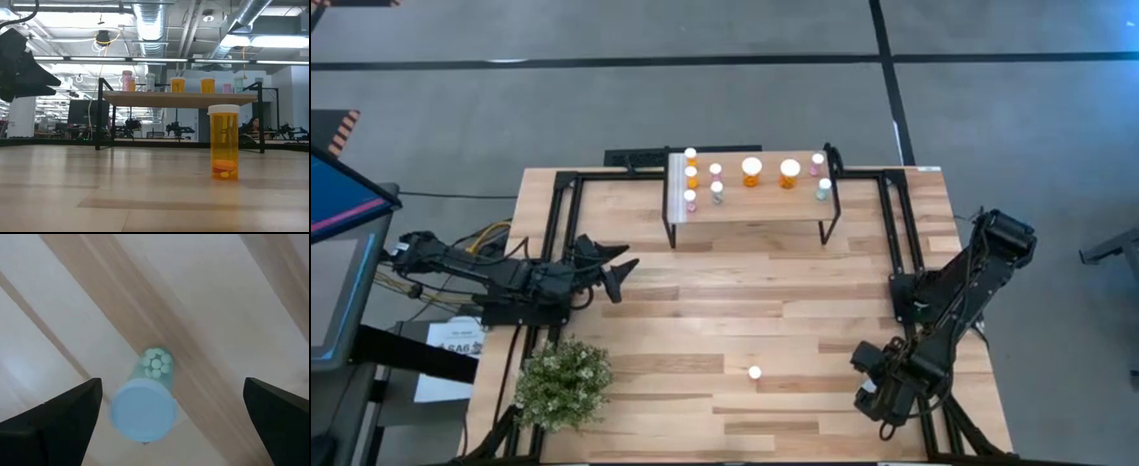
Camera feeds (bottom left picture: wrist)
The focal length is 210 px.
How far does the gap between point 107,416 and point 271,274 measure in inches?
5.72

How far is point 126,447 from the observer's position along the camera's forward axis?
0.170 metres

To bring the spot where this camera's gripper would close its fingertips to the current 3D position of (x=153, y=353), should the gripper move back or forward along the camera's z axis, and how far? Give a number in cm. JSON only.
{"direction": "forward", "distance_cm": 2.4}

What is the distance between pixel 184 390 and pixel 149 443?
5.6 centimetres

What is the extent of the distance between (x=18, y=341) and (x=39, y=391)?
0.041 meters

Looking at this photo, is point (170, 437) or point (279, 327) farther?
point (170, 437)

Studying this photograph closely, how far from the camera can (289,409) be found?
2.92 inches

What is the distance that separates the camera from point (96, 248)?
0.120 metres

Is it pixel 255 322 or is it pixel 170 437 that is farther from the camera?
pixel 170 437

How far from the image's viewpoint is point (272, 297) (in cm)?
11.9

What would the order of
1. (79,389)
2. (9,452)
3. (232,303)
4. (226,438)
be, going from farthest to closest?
1. (226,438)
2. (232,303)
3. (79,389)
4. (9,452)

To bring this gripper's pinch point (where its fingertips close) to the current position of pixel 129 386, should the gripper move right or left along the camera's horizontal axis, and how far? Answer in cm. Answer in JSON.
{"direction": "left", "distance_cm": 2.0}

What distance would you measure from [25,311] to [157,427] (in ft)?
0.389

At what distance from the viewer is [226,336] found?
0.129 metres

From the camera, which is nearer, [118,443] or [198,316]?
[198,316]

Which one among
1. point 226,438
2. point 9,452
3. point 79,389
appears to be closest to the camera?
point 9,452

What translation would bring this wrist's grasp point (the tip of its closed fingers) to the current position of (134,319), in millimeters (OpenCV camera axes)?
(-23, -38, 23)

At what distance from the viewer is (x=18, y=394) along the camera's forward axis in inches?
6.45

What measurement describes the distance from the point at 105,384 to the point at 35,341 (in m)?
0.058

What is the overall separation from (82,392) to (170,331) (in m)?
0.069

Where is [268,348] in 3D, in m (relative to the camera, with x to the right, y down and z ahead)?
(0.071, -0.001, 0.129)

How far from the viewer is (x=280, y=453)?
8.0cm

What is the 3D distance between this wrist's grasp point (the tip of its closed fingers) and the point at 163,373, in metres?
0.023

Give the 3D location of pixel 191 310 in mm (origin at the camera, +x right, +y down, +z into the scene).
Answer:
(22, -24, 127)

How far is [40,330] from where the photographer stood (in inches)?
5.60

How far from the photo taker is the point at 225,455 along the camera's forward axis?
16.2 cm

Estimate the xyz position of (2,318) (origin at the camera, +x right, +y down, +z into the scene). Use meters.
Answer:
(-0.106, -0.022, 0.143)
